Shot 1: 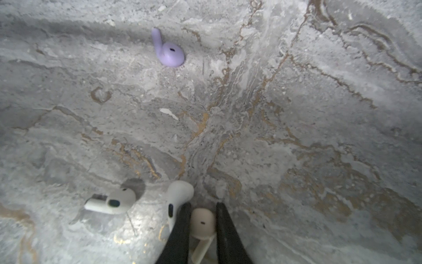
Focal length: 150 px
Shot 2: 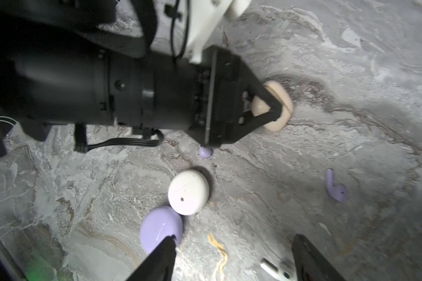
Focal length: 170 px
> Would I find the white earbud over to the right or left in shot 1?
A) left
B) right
A
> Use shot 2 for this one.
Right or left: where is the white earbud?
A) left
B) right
B
